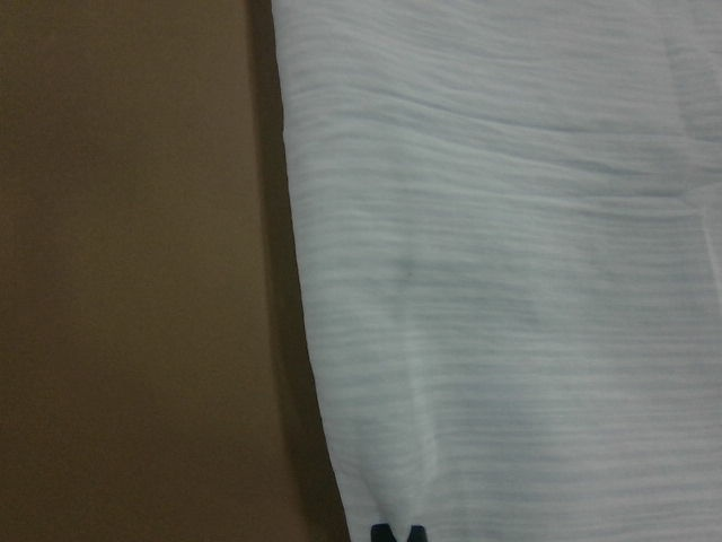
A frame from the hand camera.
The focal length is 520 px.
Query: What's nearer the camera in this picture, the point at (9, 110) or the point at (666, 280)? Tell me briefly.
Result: Should be the point at (9, 110).
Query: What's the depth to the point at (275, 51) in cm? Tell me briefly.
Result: 19 cm, roughly.
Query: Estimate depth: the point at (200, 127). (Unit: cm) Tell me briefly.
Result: About 18 cm from the camera.
